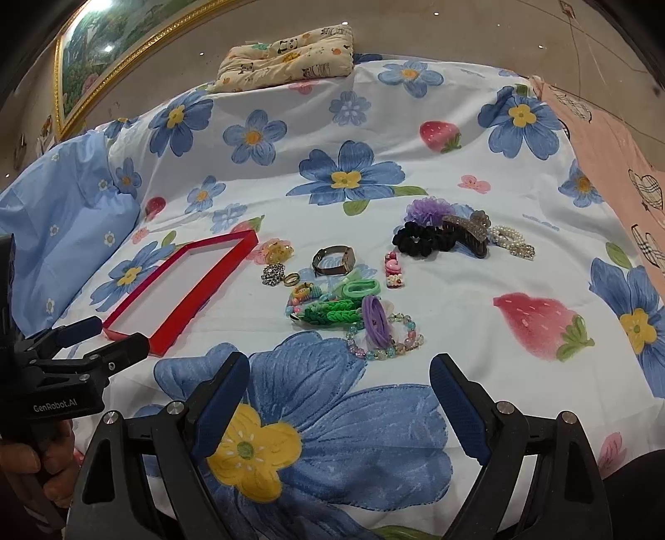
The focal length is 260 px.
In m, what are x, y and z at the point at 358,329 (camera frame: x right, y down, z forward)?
(0.019, 0.042, 0.244)

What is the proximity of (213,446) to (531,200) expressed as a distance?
65.1 centimetres

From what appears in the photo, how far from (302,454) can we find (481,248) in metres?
0.31

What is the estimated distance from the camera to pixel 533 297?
22.8cm

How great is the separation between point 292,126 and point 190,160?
33.5 centimetres

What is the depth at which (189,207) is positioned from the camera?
65.5cm

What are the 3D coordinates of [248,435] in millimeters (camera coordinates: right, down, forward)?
(-68, 114, 163)

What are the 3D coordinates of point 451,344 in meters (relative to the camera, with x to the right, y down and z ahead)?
(0.098, 0.051, 0.201)

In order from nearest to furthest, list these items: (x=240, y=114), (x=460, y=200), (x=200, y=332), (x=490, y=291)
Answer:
(x=490, y=291) < (x=200, y=332) < (x=460, y=200) < (x=240, y=114)

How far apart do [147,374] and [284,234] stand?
335mm

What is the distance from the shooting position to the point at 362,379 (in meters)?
0.18

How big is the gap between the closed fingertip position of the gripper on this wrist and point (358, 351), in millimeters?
92

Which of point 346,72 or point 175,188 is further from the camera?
point 175,188

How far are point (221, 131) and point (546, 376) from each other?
2.758 feet

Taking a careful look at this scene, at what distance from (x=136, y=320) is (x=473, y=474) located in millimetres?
499

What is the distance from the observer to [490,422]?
0.209ft

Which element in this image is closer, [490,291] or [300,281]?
[490,291]

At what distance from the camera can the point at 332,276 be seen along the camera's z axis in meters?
0.33

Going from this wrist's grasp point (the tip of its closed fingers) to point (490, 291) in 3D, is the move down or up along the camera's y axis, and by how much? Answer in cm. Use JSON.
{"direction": "up", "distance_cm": 3.0}

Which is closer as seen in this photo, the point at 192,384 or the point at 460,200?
the point at 192,384

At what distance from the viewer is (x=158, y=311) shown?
350 mm

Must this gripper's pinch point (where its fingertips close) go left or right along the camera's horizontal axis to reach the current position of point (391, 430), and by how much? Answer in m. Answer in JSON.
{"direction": "right", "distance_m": 0.035}

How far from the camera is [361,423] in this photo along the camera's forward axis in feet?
0.53

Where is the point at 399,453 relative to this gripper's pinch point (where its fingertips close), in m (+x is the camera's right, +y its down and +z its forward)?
(0.039, 0.073, 0.008)

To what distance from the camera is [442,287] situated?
27.3cm

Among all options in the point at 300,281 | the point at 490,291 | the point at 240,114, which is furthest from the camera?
the point at 240,114

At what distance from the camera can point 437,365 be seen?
4.25 inches
